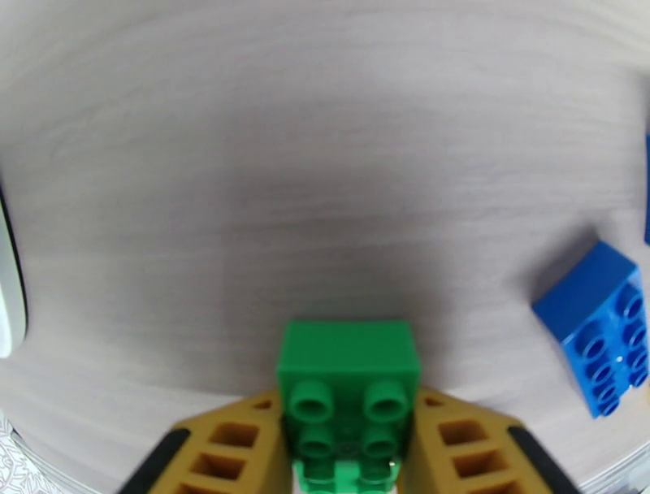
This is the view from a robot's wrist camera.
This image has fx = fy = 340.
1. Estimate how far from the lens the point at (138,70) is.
6.2 cm
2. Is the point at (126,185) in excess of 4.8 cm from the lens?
yep
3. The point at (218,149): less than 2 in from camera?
nope
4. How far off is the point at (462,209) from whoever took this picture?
7.6 cm
